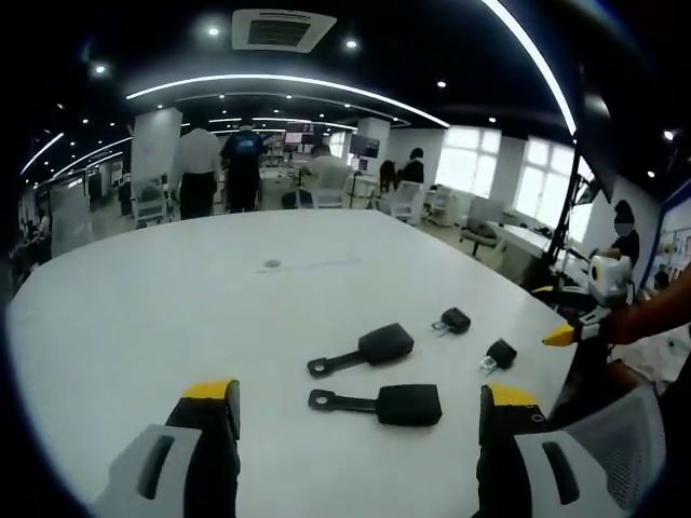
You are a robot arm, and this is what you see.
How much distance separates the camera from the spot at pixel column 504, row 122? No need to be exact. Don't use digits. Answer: One hundred twenty-seven inches
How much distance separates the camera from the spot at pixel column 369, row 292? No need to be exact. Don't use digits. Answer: Nineteen inches
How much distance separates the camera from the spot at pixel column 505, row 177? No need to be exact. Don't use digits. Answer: One hundred forty-six inches
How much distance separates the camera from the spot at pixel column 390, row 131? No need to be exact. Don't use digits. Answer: Two hundred thirty-eight inches
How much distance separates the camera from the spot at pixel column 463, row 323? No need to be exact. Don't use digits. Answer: Sixteen inches
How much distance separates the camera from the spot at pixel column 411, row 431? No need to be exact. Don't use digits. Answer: Nine inches
